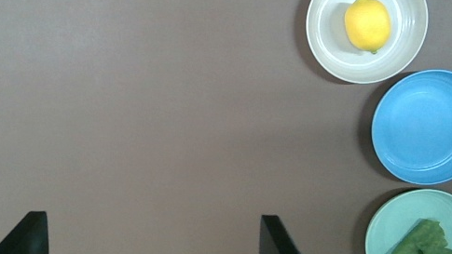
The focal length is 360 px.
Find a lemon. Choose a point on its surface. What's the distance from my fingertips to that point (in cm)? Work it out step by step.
Where the fingertips would meet: pixel (154, 232), depth ≈ 16.4 cm
Lemon: pixel (367, 22), depth ≈ 54.4 cm
Ahead = object depth - fingertip depth = 54.4 - 16.4 = 38.0 cm
Right of the fingertips ≈ 29.9 cm
Down from the fingertips ≈ -17.4 cm
Distance = √(ahead² + right² + down²) = √(38.0² + 29.9² + (-17.4)²) = 51.4 cm
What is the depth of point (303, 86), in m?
0.618
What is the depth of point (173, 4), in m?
0.602
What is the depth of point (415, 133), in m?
0.618
